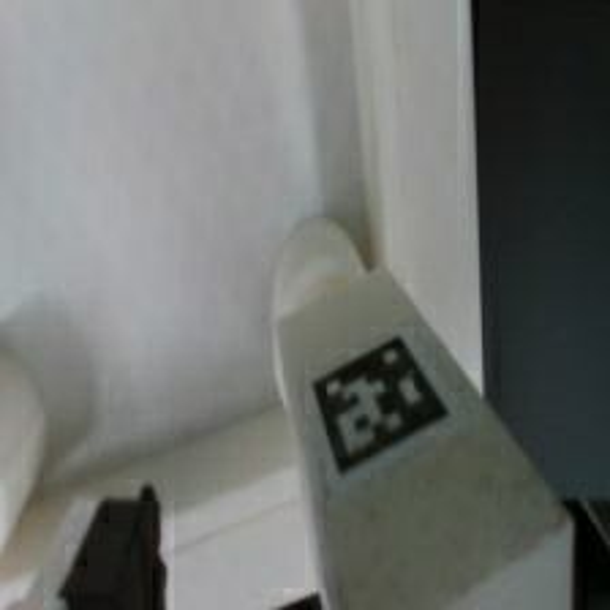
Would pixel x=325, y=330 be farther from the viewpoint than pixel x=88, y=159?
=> nope
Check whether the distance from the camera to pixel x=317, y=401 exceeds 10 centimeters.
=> nope
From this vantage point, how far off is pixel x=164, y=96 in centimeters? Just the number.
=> 13.3
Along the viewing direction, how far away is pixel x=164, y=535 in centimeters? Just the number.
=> 13.2
